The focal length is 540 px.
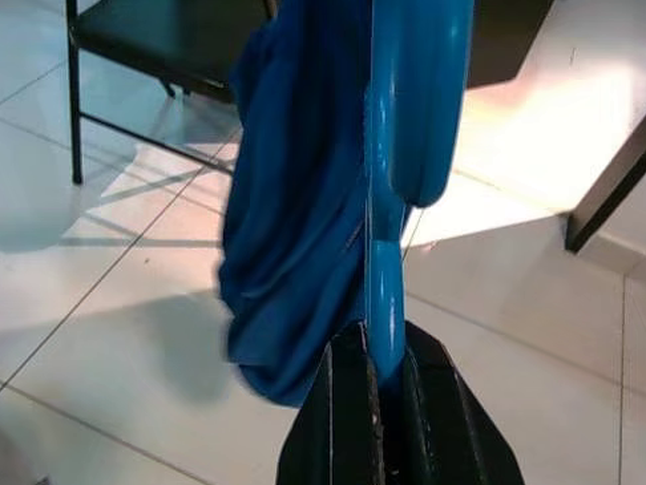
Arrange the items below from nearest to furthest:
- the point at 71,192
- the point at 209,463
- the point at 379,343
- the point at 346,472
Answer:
the point at 346,472 < the point at 379,343 < the point at 209,463 < the point at 71,192

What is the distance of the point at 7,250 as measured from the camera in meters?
1.06

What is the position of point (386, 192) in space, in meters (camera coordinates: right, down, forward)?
(0.010, -0.008, 0.085)

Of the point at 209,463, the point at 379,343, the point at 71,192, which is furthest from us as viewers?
the point at 71,192

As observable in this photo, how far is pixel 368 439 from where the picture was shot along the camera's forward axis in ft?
0.22

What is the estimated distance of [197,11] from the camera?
1019 mm

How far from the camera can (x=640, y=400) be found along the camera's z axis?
1.03 m

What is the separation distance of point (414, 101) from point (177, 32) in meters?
1.00

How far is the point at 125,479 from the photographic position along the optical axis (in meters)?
0.84

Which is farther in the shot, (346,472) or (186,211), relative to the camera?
(186,211)

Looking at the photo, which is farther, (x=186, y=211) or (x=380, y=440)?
(x=186, y=211)

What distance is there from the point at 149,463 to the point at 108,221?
51.5 cm

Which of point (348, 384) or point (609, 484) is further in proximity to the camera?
point (609, 484)

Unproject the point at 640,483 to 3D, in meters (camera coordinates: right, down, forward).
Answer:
(0.564, 0.428, 0.923)

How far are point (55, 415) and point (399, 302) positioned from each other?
37.43 inches

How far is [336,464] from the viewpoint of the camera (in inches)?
2.51

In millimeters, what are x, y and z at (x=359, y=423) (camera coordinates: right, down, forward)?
(5, 24, 70)

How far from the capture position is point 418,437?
7.1 centimetres

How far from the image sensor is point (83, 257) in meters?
1.07

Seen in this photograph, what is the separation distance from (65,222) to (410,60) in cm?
118.3

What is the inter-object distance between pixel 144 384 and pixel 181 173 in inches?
20.35

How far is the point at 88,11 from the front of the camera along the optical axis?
3.151ft

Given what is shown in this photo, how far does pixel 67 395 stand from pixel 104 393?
0.06 meters
